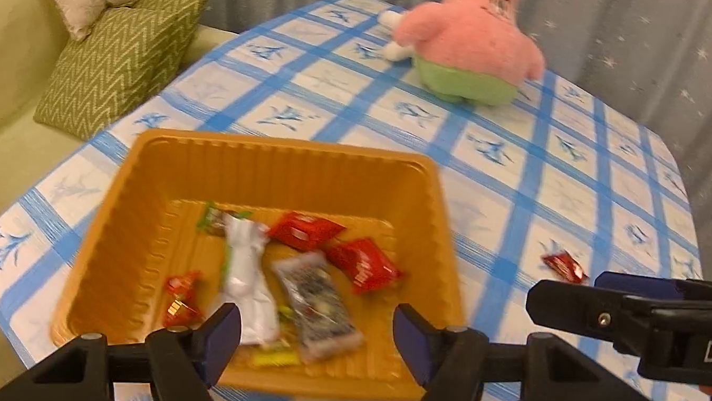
(1) depth from camera for the blue-checked cloth at (548, 172)
Report lengths in centimetres. Roughly is fine.
Solution: 45
(2) Is the small red candy at (367, 265)'s width bigger than 2.8 cm? Write 1 for yes and 0 for no.
Solution: 1
(3) Let me check the distance from the blue-checked cloth at (548, 172) to the small red candy at (367, 265). Report lengths in centimetres. Roughly is fine.
Solution: 32
(4) How far into the scene is the small red candy at (367, 265), counting from the camera, in centimetres? Roughly is fine.
Solution: 30
